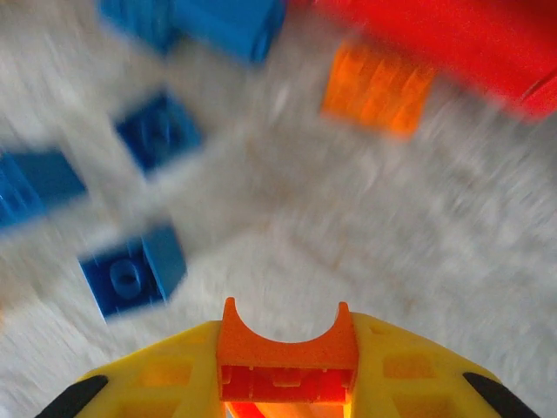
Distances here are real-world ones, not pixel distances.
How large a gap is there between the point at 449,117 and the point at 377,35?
59 mm

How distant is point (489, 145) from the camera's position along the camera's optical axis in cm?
18.8

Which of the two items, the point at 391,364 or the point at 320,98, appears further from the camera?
the point at 320,98

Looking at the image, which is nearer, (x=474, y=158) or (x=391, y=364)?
(x=391, y=364)

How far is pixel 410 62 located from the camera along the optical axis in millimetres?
172

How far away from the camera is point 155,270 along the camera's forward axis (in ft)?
0.49

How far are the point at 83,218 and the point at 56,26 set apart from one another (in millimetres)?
99

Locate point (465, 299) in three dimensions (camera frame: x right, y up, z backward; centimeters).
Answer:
(11.2, -5.4, -20.3)

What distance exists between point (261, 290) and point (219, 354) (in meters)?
0.13

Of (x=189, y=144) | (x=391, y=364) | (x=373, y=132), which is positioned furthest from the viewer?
(x=373, y=132)

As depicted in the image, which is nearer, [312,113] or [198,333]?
[198,333]

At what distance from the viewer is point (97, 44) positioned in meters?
0.17

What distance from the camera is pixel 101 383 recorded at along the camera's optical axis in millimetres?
61

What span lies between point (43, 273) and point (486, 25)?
9.92 inches

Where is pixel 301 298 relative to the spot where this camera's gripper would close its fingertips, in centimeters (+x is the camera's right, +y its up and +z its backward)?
(1.2, -1.7, -10.7)

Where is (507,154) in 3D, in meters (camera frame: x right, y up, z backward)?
(0.128, 0.031, -0.189)

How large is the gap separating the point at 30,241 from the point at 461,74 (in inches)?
9.44

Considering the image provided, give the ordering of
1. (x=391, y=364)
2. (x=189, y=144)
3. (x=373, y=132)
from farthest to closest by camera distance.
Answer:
(x=373, y=132) → (x=189, y=144) → (x=391, y=364)

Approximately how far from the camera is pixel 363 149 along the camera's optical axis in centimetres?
18.6

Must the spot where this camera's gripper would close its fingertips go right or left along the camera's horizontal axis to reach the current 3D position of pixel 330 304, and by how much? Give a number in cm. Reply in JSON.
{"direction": "right", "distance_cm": 2.9}

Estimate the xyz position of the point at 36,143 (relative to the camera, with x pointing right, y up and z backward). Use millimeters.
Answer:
(-131, 35, -180)

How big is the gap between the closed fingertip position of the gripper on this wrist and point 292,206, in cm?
10.4

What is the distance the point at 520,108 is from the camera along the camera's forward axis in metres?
0.16

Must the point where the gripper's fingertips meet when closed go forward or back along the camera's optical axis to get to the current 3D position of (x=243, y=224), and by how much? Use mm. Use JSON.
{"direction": "forward", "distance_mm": 98}

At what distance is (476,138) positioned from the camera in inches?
7.36

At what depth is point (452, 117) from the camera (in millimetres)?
185

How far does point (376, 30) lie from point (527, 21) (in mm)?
68
